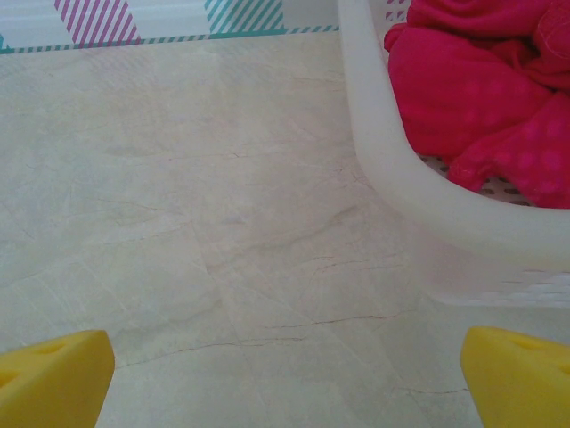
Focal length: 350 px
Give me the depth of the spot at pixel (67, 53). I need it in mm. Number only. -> 397
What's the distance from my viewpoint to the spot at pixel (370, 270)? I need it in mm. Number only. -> 184
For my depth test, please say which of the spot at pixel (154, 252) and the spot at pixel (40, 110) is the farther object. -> spot at pixel (40, 110)
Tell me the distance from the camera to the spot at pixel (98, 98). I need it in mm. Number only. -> 323
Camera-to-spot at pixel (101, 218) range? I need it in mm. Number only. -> 226
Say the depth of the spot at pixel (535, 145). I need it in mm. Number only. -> 165
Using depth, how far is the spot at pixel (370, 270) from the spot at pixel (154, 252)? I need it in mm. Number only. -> 122
